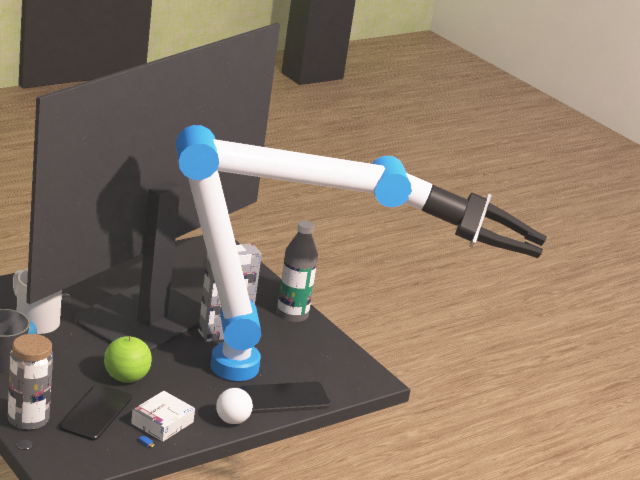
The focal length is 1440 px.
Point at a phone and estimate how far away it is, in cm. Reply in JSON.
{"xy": [287, 396], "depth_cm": 248.5}
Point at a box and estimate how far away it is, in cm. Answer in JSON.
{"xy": [163, 416], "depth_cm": 234.7}
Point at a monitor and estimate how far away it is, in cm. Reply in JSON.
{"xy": [136, 178], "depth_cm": 246.5}
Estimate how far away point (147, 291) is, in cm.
258.8
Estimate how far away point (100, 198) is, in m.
2.406
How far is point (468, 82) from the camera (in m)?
5.755
